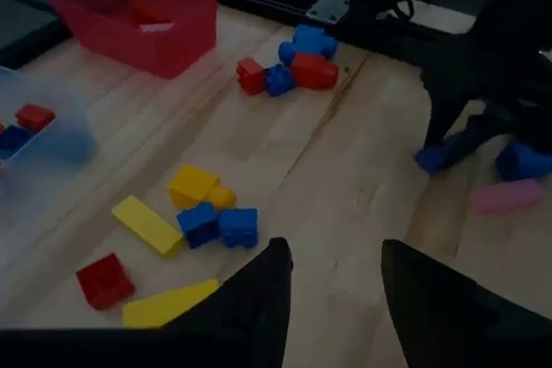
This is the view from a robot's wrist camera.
If this photo were mirrored by mistake, on which side of the small blue block at (198, 220) would the red cube at (107, 285) appear, right or left?
A. right B. left
Answer: A
After applying np.flipud to the image, which would appear lower, the small blue block at (198, 220) or the red cube at (107, 285)?
A. the small blue block B. the red cube
Answer: A
If the robot shifts sideways to the camera's left, does it go toward or away from the red cube at (107, 285)?
A. away from B. toward
Answer: B
After mirroring the image left-to-right, which would appear higher, the yellow block at (134, 213) or the red cube at (107, 285)?
A. the yellow block B. the red cube
Answer: A
